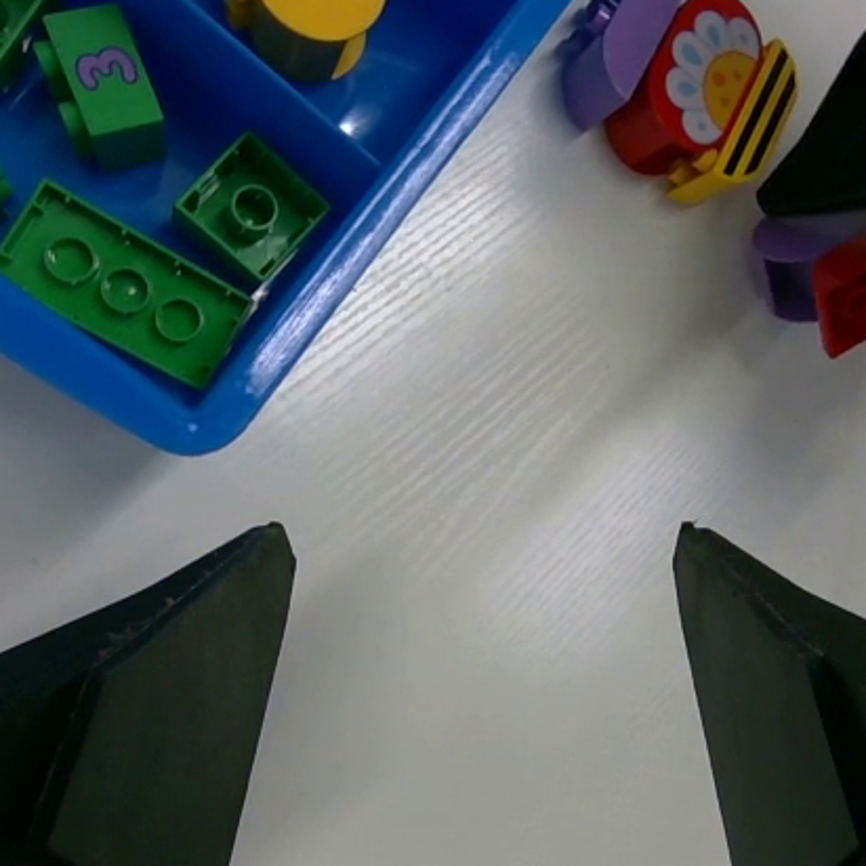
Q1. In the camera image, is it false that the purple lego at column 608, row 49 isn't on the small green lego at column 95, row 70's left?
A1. no

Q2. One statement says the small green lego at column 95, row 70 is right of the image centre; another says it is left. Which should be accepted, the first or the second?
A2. the second

